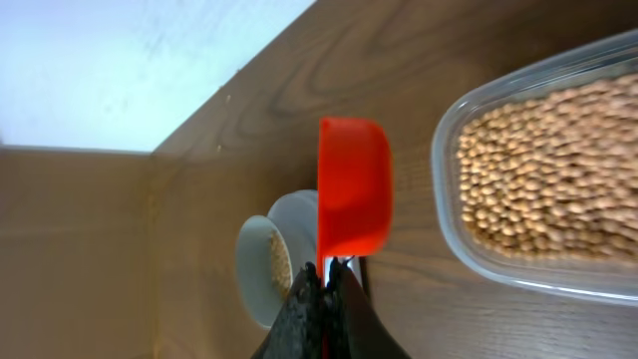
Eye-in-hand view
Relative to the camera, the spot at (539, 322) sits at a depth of 22.7 cm.
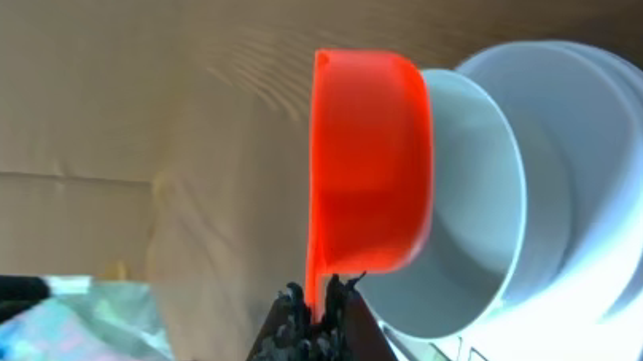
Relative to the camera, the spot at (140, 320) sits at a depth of 104.4 cm.
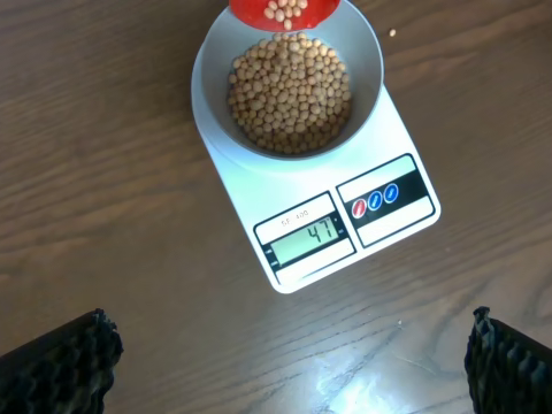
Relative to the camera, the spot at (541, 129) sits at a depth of 31.6 cm.
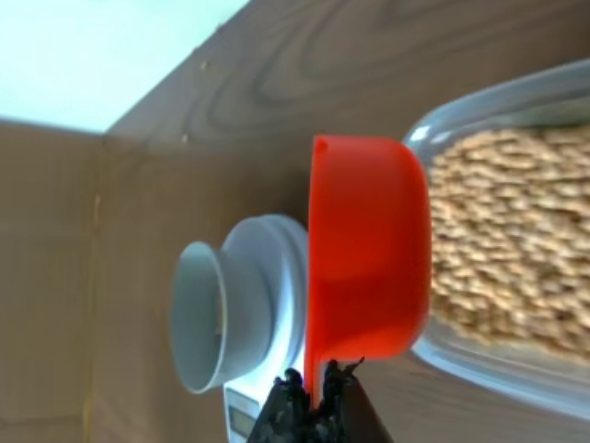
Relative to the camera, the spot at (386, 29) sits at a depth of 37.2 cm.
